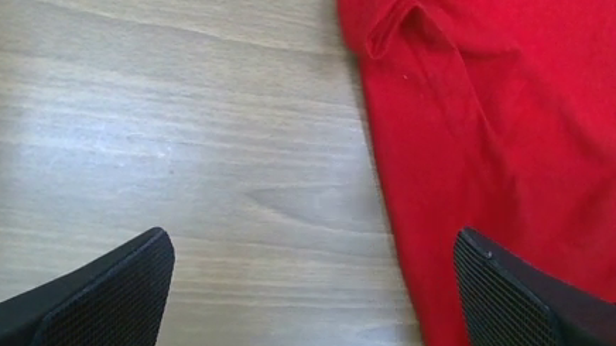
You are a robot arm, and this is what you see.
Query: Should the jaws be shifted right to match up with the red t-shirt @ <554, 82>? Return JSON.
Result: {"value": true}
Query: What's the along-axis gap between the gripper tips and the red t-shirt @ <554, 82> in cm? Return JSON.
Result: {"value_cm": 17.1}
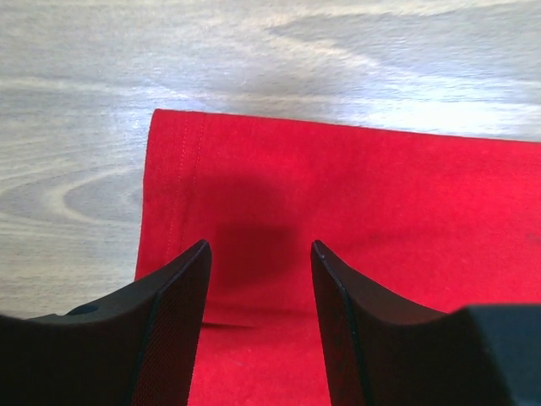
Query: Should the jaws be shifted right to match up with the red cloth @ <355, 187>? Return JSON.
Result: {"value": true}
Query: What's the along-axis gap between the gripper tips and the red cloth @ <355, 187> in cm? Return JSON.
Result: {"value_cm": 2.9}
